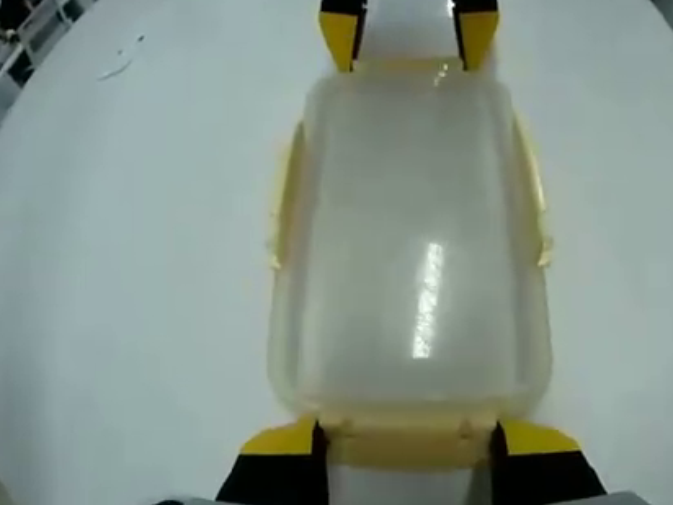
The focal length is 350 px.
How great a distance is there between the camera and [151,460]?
0.14m

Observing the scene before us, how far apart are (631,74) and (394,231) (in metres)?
0.22

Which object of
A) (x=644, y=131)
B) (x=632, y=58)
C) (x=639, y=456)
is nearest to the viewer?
(x=639, y=456)

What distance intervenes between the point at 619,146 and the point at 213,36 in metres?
0.33

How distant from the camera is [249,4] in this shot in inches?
10.66

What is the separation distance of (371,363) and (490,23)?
165 millimetres

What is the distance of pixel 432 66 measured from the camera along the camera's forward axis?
181 mm

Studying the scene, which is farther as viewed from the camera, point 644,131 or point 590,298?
point 644,131

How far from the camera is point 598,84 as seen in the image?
0.523 feet

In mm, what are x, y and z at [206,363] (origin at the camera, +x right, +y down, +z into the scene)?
(-62, 50, 148)

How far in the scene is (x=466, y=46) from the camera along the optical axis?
146 mm

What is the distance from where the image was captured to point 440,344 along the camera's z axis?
0.12 metres

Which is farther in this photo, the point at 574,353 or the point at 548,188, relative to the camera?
the point at 548,188

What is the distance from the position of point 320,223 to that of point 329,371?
0.209 ft

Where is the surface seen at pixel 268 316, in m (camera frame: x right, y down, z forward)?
(-0.030, 0.027, 0.149)

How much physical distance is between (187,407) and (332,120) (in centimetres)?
16.3

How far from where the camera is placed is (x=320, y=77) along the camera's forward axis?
0.652ft

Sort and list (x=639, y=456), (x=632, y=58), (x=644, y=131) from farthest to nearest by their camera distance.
(x=632, y=58) → (x=644, y=131) → (x=639, y=456)

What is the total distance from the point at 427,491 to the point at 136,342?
0.16 m

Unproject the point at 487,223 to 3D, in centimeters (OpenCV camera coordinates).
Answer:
(6.1, -1.2, 13.2)

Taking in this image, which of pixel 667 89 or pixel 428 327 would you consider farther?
pixel 667 89

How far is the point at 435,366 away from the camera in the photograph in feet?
0.38

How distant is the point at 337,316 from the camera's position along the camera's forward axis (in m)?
0.14
